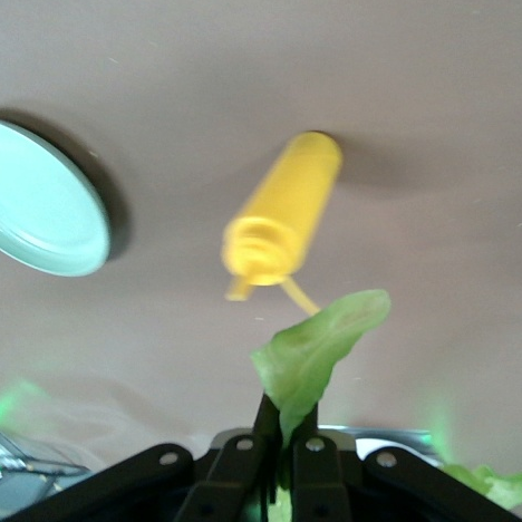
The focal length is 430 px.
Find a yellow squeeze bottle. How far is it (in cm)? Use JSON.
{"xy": [268, 237], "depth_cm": 25.5}
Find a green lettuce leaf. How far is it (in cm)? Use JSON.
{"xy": [292, 365], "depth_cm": 13.7}
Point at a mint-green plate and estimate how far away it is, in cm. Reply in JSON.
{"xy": [30, 201], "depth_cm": 48.0}
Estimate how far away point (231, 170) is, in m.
0.400
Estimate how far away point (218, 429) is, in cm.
74.9
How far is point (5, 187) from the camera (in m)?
0.474
